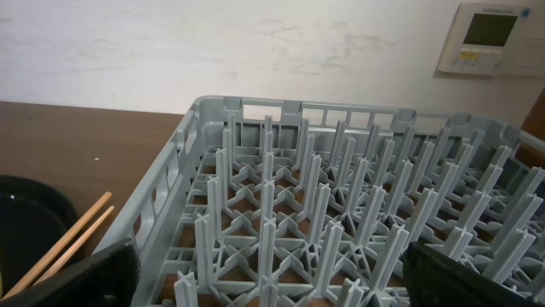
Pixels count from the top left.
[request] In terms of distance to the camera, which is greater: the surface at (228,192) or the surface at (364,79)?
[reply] The surface at (364,79)
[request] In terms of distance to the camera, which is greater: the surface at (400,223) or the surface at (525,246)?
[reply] The surface at (400,223)
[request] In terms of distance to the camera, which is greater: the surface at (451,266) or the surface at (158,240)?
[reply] The surface at (158,240)
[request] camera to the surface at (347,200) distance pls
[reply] 34.4cm
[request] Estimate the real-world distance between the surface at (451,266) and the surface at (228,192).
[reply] 32.1cm
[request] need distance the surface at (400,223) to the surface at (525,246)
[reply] 12.2cm
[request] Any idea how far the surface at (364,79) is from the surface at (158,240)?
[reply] 52.8cm
